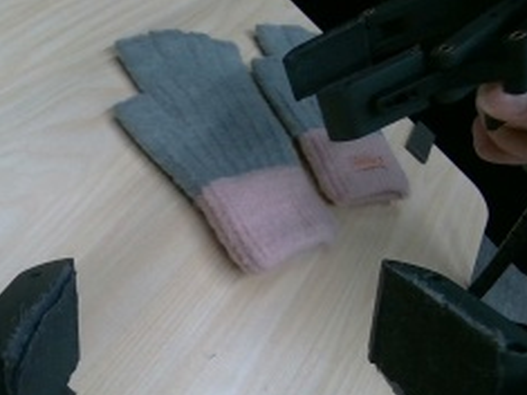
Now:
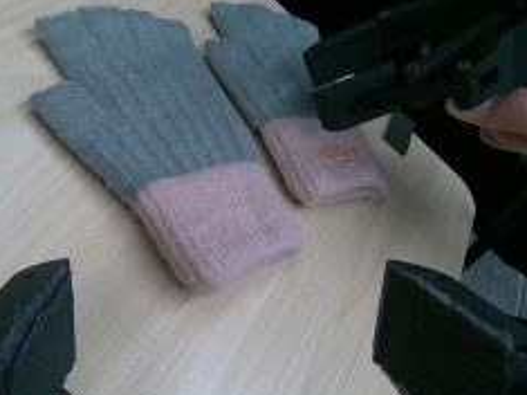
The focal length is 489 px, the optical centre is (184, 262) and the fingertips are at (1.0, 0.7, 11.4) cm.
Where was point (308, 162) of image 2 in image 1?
[340, 168]
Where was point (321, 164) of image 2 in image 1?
[351, 170]
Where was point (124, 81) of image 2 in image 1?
[187, 94]
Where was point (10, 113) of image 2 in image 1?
[97, 119]
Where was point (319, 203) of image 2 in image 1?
[349, 203]
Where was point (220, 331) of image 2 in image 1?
[266, 304]
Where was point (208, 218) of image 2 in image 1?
[258, 211]
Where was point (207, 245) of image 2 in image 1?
[258, 233]
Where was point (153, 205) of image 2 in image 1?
[214, 199]
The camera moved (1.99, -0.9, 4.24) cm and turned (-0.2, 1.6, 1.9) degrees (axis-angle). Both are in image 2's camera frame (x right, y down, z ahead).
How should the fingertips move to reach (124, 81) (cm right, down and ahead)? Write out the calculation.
Match in image 1: (187, 94)
Lens distortion: small
With the camera's turn undone = (187, 94) rotated by (0.2, -1.6, -1.9) degrees = (168, 92)
Parallax in x = 168 - 124 = 44 px
Pixels from centre = 168 - 184 = -16 px
Depth = (focal length × move right - pixels from centre × move ahead) / parallax = (489 × 1.99 - (-16) × 4.24) / 44 = (973.11 - (-67.84)) / 44 = 1040.95 / 44 = 23.7 cm
Right of the camera = (x - centre x) × depth / focal length = (124 - 184) × 23.7 / 489 = -2.9 cm
Down from the camera = (y - centre y) × depth / focal length = (81 - 262) × 23.7 / 489 = -8.8 cm
Offset = (right, down, depth) - fingertips = (-2.9, -8.8, 23.7) - (1.0, 0.7, 11.4) = (-3.9, -9.5, 12.3) cm
Between the fingers? no
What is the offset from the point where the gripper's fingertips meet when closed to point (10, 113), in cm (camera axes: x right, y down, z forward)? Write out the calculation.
Match in image 1: (97, 119)
Lens distortion: small
With the camera's turn undone = (97, 119) rotated by (0.2, -1.6, -1.9) degrees = (78, 120)
Parallax in x = 78 - 10 = 68 px
Pixels from centre = 78 - 184 = -106 px
Depth = (focal length × move right - pixels from centre × move ahead) / parallax = (489 × 1.99 - (-106) × 4.24) / 68 = (973.11 - (-449.44)) / 68 = 1422.55 / 68 = 20.9 cm
Right of the camera = (x - centre x) × depth / focal length = (10 - 184) × 20.9 / 489 = -7.4 cm
Down from the camera = (y - centre y) × depth / focal length = (113 - 262) × 20.9 / 489 = -6.4 cm
Offset = (right, down, depth) - fingertips = (-7.4, -6.4, 20.9) - (1.0, 0.7, 11.4) = (-8.4, -7.1, 9.5) cm
Between the fingers? no
